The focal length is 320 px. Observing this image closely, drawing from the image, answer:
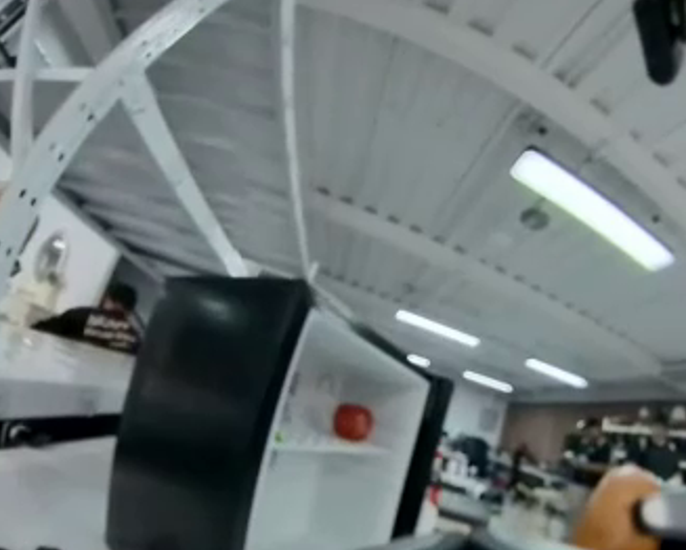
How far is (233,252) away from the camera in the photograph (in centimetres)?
99.8

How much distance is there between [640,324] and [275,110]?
3.869m

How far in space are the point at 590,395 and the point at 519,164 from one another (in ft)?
14.952

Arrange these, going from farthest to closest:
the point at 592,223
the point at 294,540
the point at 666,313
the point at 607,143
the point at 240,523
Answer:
the point at 666,313
the point at 592,223
the point at 607,143
the point at 294,540
the point at 240,523

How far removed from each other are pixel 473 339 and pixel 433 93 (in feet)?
10.519

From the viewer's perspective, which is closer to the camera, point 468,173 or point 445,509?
point 445,509

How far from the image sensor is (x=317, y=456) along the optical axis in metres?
0.642

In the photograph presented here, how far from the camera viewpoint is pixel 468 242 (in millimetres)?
2931

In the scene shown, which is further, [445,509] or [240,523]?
[445,509]

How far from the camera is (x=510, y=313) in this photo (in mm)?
3687

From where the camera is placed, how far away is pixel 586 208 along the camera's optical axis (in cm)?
145.2

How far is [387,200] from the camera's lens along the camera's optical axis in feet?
9.684

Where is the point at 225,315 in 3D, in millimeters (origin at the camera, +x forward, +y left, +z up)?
(397, 141, -44)

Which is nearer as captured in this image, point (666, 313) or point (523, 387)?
point (666, 313)

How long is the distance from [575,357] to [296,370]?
4.894 metres

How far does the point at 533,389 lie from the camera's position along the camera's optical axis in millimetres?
4368

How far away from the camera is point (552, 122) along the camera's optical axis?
156.4 centimetres

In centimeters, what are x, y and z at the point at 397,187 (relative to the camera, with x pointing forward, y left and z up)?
(273.6, -42.5, 73.8)

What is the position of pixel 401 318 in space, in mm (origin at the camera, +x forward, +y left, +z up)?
(4418, -799, -584)

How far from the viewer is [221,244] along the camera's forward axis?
0.905 m

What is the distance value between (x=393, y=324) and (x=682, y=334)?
4020mm

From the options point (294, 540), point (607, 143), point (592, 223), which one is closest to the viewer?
point (294, 540)

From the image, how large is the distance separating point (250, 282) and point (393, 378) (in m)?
0.342
